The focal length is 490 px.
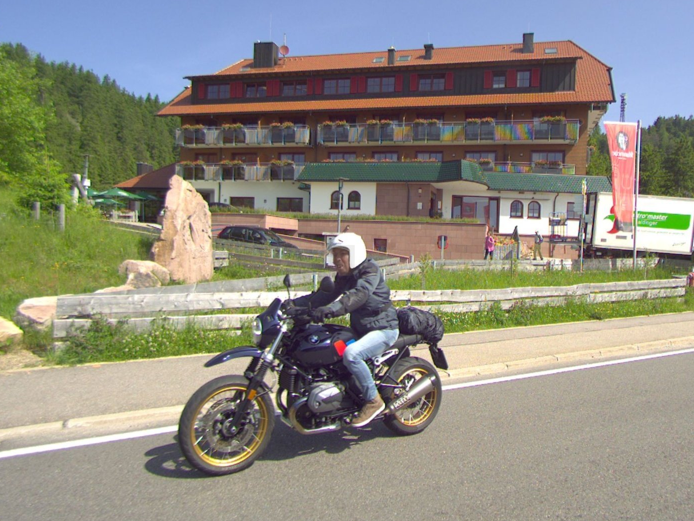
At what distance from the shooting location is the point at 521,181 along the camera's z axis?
3380 centimetres

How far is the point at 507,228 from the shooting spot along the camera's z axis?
34550mm

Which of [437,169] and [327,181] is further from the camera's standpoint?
[327,181]

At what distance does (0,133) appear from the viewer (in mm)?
15261

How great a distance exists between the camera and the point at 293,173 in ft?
132

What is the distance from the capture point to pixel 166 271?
389 inches

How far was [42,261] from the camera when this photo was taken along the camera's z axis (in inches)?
377

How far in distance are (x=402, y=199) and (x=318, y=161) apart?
645cm

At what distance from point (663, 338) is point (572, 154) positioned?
98.9 ft

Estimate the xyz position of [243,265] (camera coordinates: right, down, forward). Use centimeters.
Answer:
(-309, 13, 1528)

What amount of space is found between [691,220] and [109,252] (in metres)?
24.6

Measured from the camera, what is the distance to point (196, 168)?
45.5 meters

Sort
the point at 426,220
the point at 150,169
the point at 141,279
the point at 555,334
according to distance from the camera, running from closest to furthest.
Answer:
the point at 555,334
the point at 141,279
the point at 426,220
the point at 150,169

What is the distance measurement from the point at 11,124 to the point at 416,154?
2893 centimetres

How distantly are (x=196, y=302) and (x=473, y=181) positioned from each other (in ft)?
89.1

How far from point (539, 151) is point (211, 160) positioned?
2679cm

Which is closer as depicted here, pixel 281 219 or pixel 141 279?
pixel 141 279

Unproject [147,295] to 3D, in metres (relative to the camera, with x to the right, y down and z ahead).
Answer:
(-2.63, 0.45, 6.79)

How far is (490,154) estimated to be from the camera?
37393 mm

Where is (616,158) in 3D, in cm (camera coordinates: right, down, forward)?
(1016, -371, 1765)

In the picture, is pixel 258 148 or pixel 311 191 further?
pixel 258 148

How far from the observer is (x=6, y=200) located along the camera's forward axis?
13.0 metres

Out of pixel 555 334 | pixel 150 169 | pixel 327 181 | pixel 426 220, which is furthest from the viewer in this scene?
pixel 150 169
